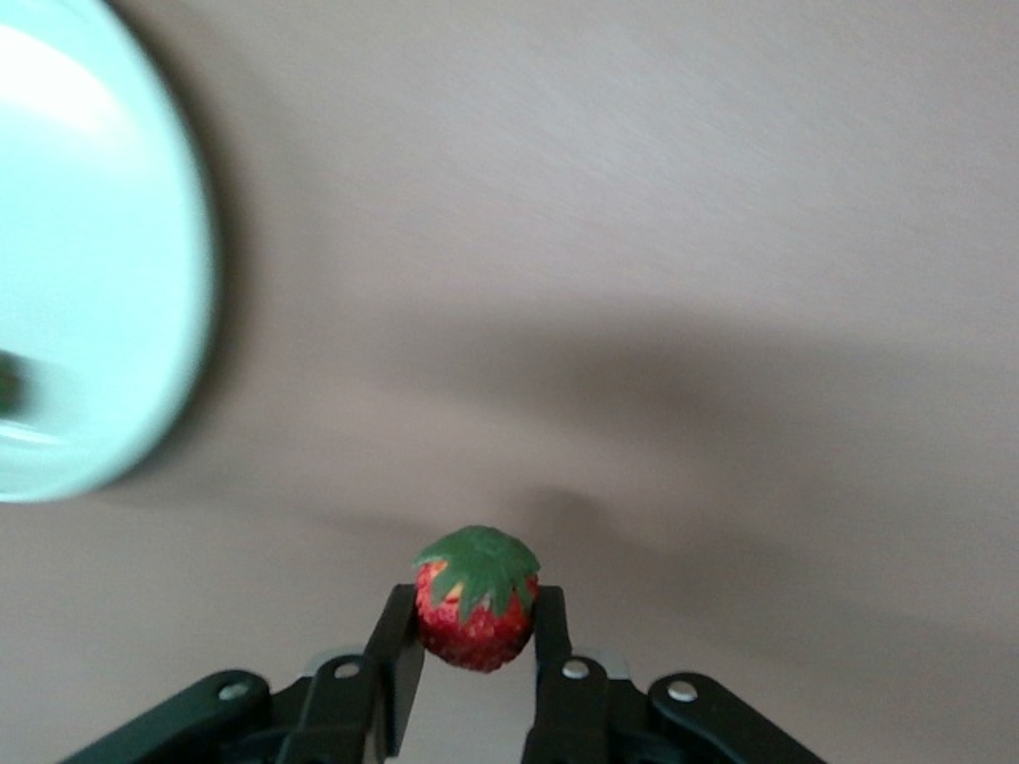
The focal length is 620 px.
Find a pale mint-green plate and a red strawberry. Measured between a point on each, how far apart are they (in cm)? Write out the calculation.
Pale mint-green plate: at (80, 287), depth ≈ 22.7 cm
Red strawberry: at (473, 592), depth ≈ 14.1 cm
Offset in the image plane ≈ 17.4 cm
Depth offset = 22.7 - 14.1 = 8.6 cm
Distance = sqrt(offset in the image plane^2 + depth offset^2) = sqrt(17.4^2 + 8.6^2) = 19.4 cm
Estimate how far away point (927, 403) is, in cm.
18.2
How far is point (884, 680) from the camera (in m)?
0.20
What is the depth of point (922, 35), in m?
0.16
